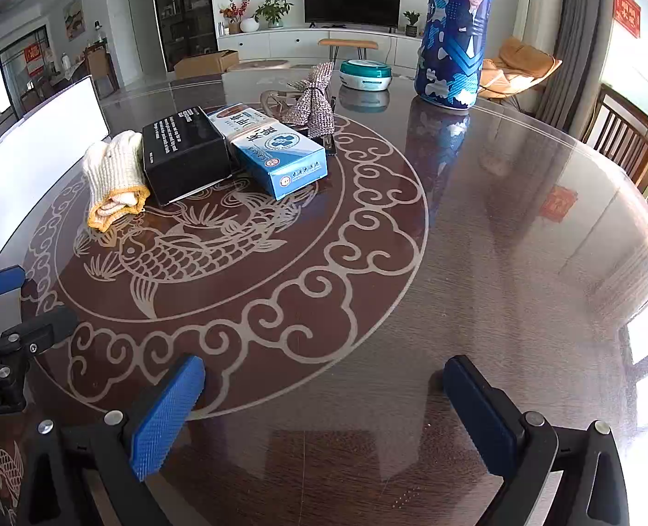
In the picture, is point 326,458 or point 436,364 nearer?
point 326,458

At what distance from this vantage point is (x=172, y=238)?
0.161 meters

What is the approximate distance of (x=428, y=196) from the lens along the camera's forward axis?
18.7cm

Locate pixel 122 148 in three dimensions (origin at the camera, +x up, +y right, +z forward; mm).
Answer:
(94, -160, 172)

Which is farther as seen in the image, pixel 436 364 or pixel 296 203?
pixel 296 203

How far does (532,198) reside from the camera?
19.6cm

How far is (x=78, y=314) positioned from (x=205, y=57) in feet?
9.830

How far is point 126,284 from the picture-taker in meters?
0.139

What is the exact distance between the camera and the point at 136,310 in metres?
0.129

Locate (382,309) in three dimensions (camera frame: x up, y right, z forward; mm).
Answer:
(-22, 28, 132)

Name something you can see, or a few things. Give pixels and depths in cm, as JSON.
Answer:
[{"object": "hair clip", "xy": [315, 101], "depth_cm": 19.0}, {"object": "blue box", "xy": [278, 149], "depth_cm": 17.2}]

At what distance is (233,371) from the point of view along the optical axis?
112 mm

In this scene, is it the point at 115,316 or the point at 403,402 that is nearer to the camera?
the point at 403,402

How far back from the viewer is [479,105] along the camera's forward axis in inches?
13.43

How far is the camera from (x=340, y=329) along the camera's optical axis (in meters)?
0.126

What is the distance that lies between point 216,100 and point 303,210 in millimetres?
277

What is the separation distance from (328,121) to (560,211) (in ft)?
0.715

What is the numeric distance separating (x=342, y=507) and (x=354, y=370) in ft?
0.193
